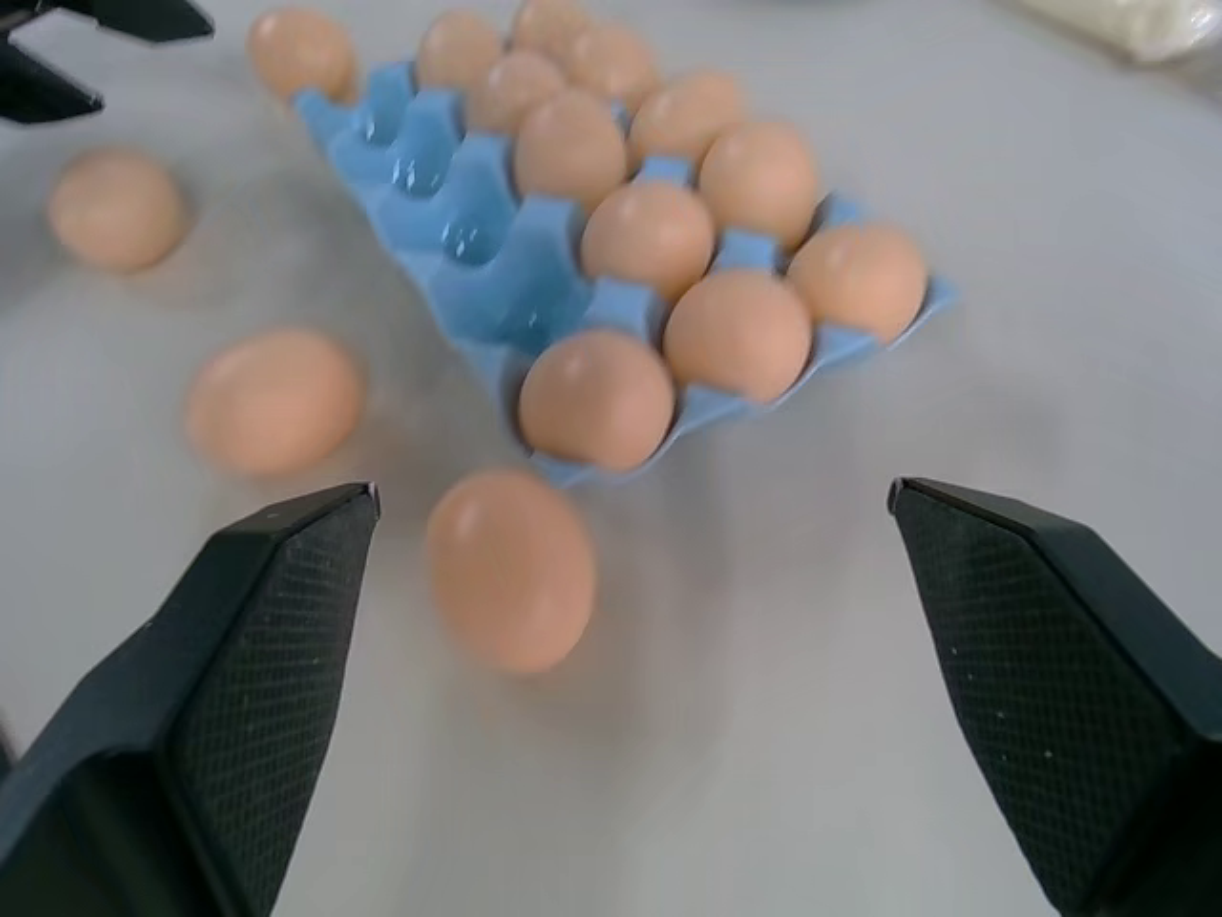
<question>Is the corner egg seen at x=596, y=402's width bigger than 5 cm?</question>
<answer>no</answer>
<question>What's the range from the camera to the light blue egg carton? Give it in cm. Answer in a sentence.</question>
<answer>The depth is 25 cm.</answer>
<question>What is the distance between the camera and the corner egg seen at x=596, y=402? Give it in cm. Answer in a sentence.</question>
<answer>Its depth is about 18 cm.</answer>
